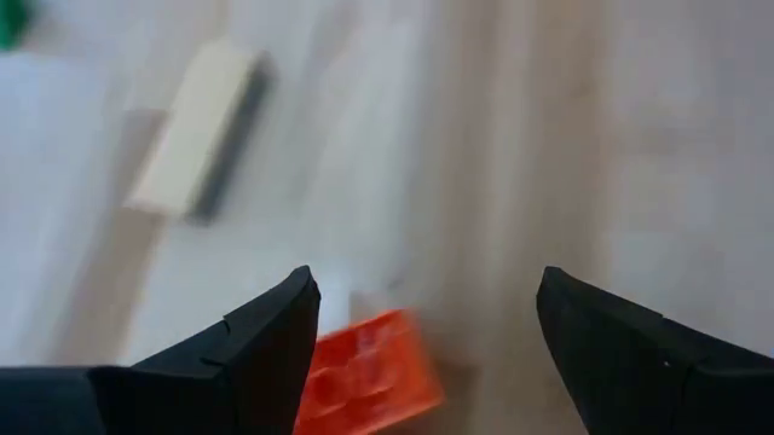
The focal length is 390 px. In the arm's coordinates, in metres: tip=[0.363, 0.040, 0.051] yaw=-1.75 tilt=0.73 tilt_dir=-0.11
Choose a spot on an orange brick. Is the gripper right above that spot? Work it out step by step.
Orange brick: pixel (362, 375)
Where the gripper would land: (424, 311)
Offset right in the picture ≈ -0.019 m
Offset up in the picture ≈ -0.023 m
Picture right, in the arm's axes = (cos(yaw), sin(yaw)) = (cos(-1.75), sin(-1.75)) = (-0.178, -0.984)
Picture up, in the arm's axes = (-sin(yaw), cos(yaw)) = (0.984, -0.178)
Move = offset right × picture right + offset up × picture up = -0.019 × (-0.178, -0.984) + (-0.023) × (0.984, -0.178) = (-0.019, 0.023) m
New position = tip + move = (0.363, 0.040) + (-0.019, 0.023) = (0.344, 0.063) m
Length of the move = √((-0.019)² + 0.023²) = 0.030 m
Lined up (within 0.02 m)? 0.030 ≥ 0.02, so no
